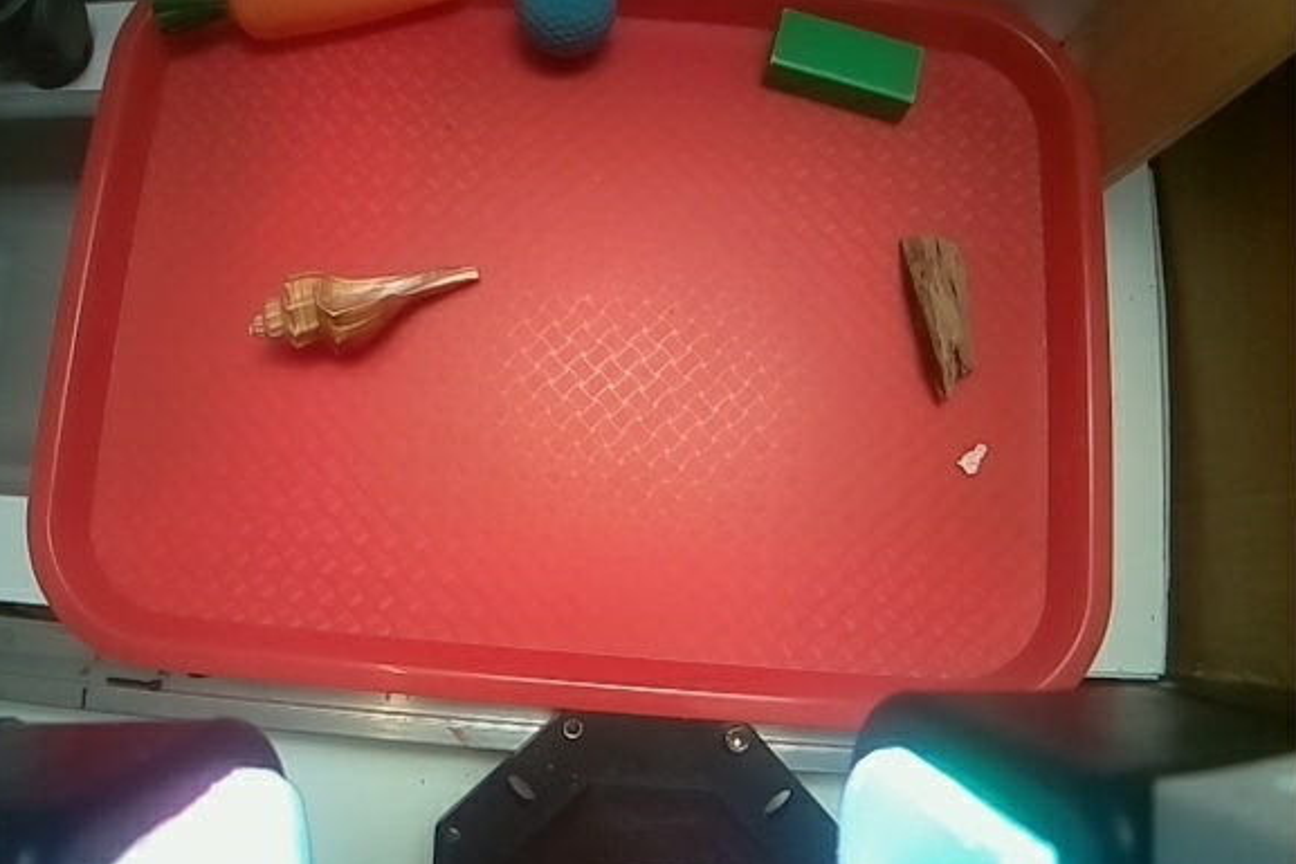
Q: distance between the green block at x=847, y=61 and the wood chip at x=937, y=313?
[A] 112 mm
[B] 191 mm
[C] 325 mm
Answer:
A
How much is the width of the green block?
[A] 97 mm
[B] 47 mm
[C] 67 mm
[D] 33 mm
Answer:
D
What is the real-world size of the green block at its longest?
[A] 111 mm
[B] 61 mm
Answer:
B
